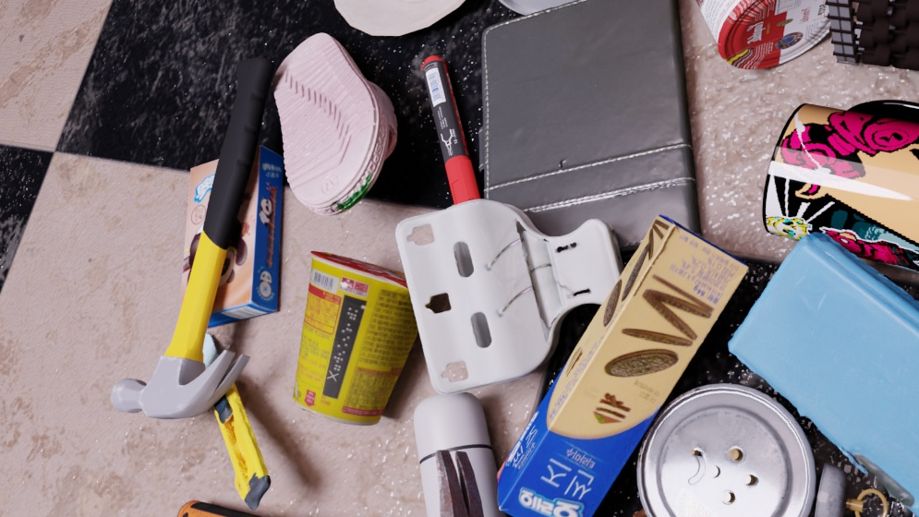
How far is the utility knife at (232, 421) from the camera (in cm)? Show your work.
Opposite edges: (203, 342), (260, 501)
Real size parallel to the image plane ≈ 13.7 cm
Size in the image = √((260 - 203)² + (501 - 342)²) = 169 px
Focal length ≈ 850 px
Depth = focal length · real size / size in the image = 850 · 13.7 / 169 = 68.9 cm
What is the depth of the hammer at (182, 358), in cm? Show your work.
Opposite edges: (267, 59), (128, 411)
Real size parallel to the image plane ≈ 32.4 cm
Size in the image = √((267 - 128)² + (411 - 59)²) = 378 px
Depth = focal length · real size / size in the image = 850 · 32.4 / 378 = 72.9 cm
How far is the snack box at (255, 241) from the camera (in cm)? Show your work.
Opposite edges: (260, 146), (252, 318)
Real size parallel to the image plane ≈ 15.5 cm
Size in the image = √((260 - 252)² + (318 - 146)²) = 172 px
Depth = focal length · real size / size in the image = 850 · 15.5 / 172 = 76.6 cm
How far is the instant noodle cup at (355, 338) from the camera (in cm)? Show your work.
Opposite edges: (369, 263), (347, 423)
Real size parallel to the image plane ≈ 12.1 cm
Size in the image = √((369 - 347)² + (423 - 263)²) = 162 px
Depth = focal length · real size / size in the image = 850 · 12.1 / 162 = 63.5 cm
